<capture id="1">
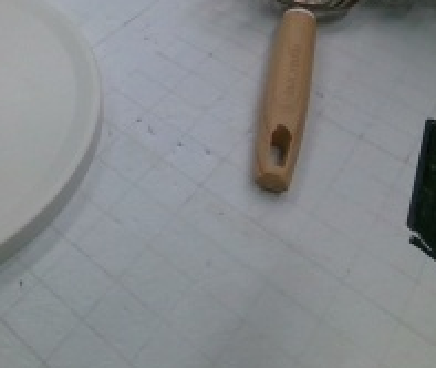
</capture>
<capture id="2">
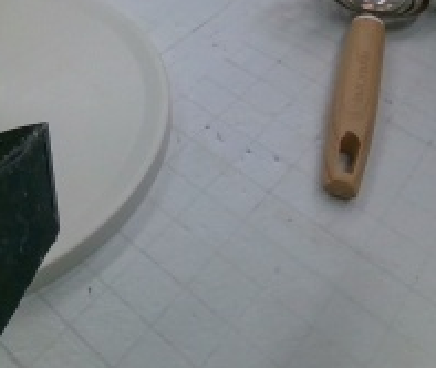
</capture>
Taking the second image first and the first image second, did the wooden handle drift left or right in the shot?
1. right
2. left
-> 2. left
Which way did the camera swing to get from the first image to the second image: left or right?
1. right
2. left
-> 2. left
